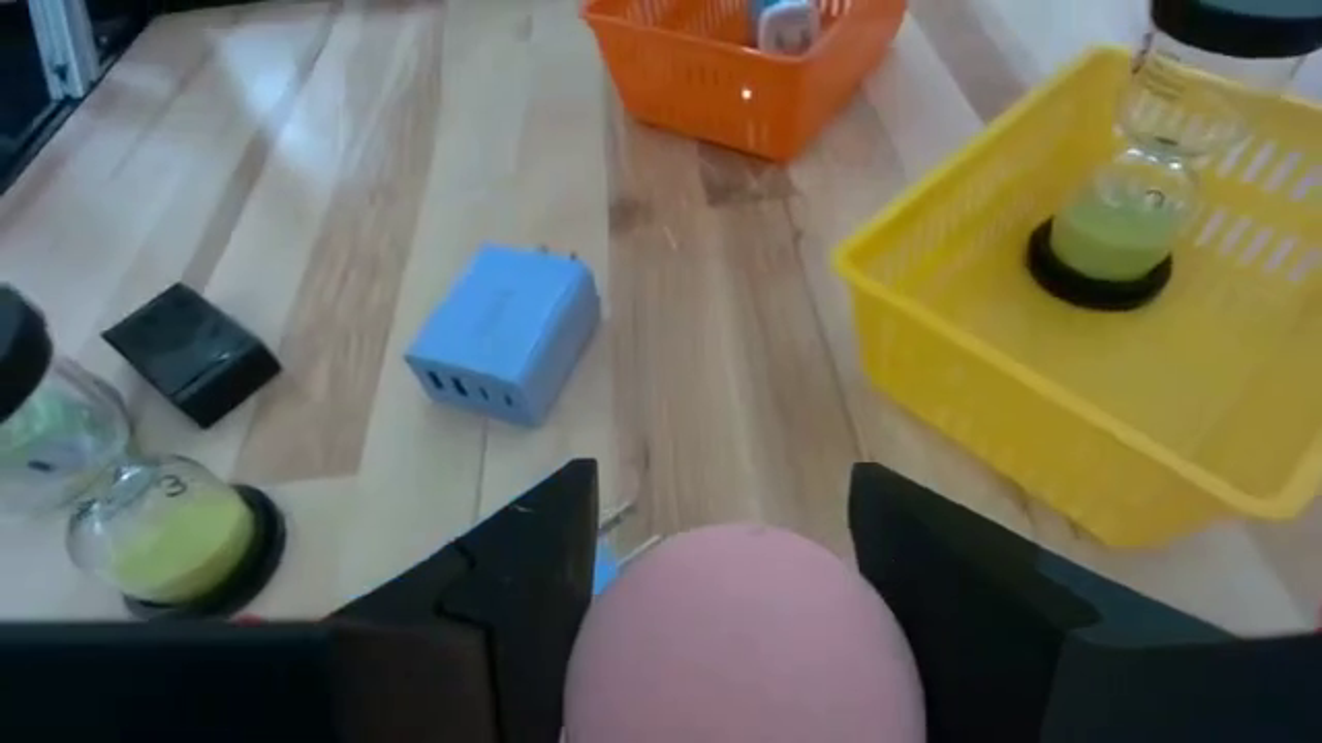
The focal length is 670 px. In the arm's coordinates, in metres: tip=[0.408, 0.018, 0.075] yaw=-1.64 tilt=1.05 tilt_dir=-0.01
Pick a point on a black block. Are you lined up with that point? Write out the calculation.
Black block: at (191, 349)
Going straight down, the gripper lands at: (734, 654)
Offset right in the image: about -0.192 m
Offset up in the image: about 0.105 m
Image right, in the arm's axes = (cos(yaw), sin(yaw)) = (cos(-1.64), sin(-1.64)) = (-0.069, -0.998)
Image up, in the arm's axes = (-sin(yaw), cos(yaw)) = (0.998, -0.069)
Move = offset right * image right + offset up * image up = -0.192 * (-0.069, -0.998) + 0.105 * (0.998, -0.069) = (0.118, 0.184) m
New position = tip + move = (0.408, 0.018) + (0.118, 0.184) = (0.526, 0.202) m
Length of the move = sqrt(0.118^2 + 0.184^2) = 0.219 m
Lined up (within 0.02 m)? 0.219 >= 0.02, so no
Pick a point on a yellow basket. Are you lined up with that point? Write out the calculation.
Yellow basket: at (1141, 411)
Going straight down, the gripper lands at: (734, 654)
Offset right in the image: about 0.131 m
Offset up in the image: about 0.068 m
Image right, in the arm's axes = (cos(yaw), sin(yaw)) = (cos(-1.64), sin(-1.64)) = (-0.069, -0.998)
Image up, in the arm's axes = (-sin(yaw), cos(yaw)) = (0.998, -0.069)
Move = offset right * image right + offset up * image up = 0.131 * (-0.069, -0.998) + 0.068 * (0.998, -0.069) = (0.059, -0.135) m
New position = tip + move = (0.408, 0.018) + (0.059, -0.135) = (0.467, -0.117) m
Length of the move = sqrt(0.059^2 + (-0.135)^2) = 0.147 m
Lined up (within 0.02 m)? 0.147 >= 0.02, so no
